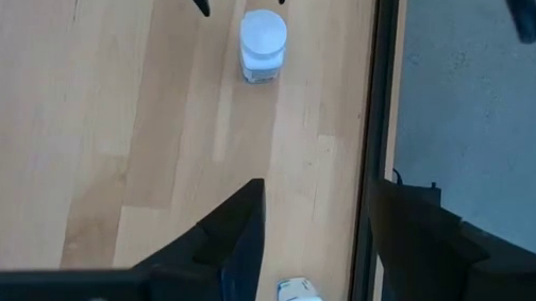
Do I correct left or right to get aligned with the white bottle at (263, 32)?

Left

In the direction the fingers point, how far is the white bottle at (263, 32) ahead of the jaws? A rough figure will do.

Roughly 0.21 m

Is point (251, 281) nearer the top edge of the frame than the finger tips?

No

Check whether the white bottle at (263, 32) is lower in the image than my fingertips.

No

